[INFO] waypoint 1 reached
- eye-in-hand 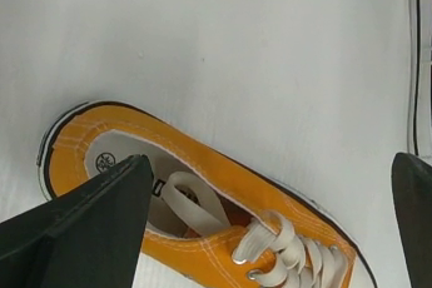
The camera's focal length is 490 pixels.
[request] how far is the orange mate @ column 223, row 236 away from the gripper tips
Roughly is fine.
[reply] 11 cm
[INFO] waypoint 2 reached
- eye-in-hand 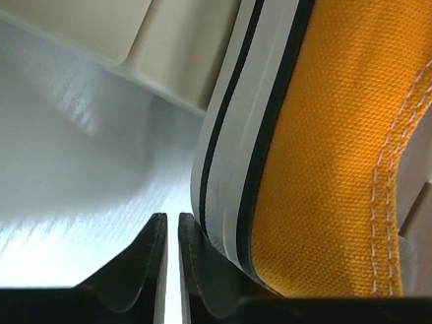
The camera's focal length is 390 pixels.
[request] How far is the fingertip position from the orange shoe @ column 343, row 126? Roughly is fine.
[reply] 8 cm
